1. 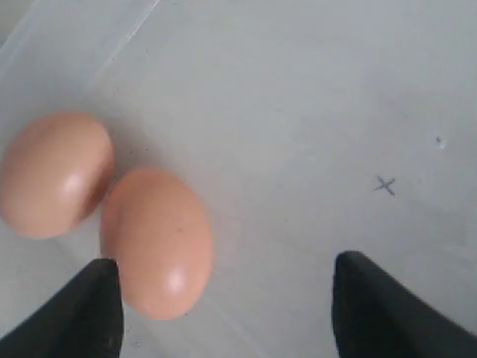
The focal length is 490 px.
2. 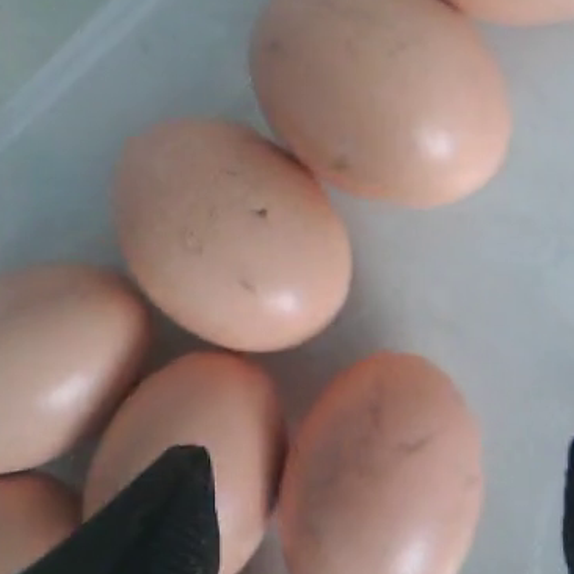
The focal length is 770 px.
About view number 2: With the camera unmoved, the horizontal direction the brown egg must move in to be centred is left.
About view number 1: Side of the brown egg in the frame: left.
